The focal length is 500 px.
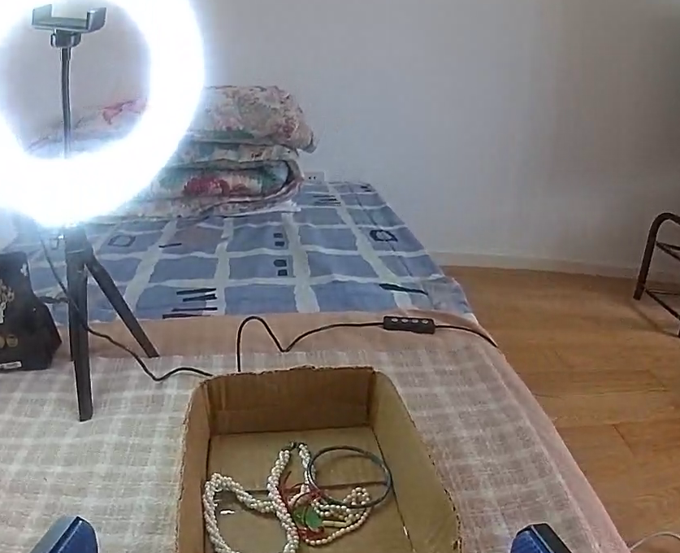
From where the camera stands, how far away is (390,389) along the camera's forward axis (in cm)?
42.6

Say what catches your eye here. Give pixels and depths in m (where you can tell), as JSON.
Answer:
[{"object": "cardboard tray", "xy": [446, 517], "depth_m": 0.299}, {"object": "lit ring light", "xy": [68, 82]}, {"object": "white pearl necklace", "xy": [243, 525]}, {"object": "thin dark bangle", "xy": [350, 476]}]

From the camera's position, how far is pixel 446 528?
29.6 centimetres

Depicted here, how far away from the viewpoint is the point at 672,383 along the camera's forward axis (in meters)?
1.202

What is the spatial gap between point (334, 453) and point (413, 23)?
154.8cm

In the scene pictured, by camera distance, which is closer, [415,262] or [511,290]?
[415,262]

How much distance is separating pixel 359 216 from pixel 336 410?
2.868 ft

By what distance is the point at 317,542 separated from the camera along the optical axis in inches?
12.92

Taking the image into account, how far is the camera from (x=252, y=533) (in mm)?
332

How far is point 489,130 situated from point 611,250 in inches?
30.29

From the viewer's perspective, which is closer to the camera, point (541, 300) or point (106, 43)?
point (106, 43)

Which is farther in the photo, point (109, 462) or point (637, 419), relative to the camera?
point (637, 419)

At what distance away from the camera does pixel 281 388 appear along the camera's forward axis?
44.1 cm

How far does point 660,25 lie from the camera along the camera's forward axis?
5.164 feet

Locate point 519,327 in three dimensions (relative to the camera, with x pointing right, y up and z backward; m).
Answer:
(0.547, -0.138, -1.454)

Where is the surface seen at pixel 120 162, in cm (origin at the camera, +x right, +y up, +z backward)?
(-19.9, 11.3, -42.7)

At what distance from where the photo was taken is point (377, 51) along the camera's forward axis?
157.7cm

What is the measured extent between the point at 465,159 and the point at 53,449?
164.2cm
